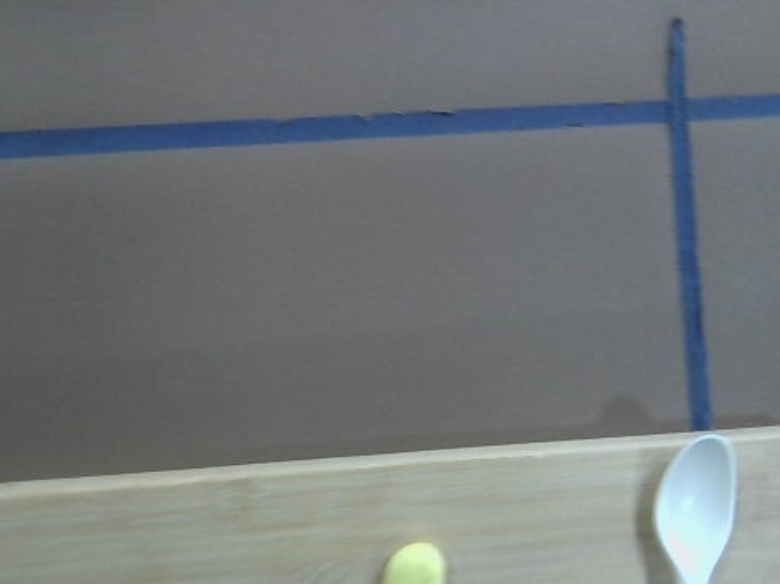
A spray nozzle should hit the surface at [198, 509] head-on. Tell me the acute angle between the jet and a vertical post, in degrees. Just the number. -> 1
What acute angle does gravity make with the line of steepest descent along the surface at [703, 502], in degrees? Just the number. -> 83
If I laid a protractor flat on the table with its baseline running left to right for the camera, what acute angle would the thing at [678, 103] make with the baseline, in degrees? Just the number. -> 85
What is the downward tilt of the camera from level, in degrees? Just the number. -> 80
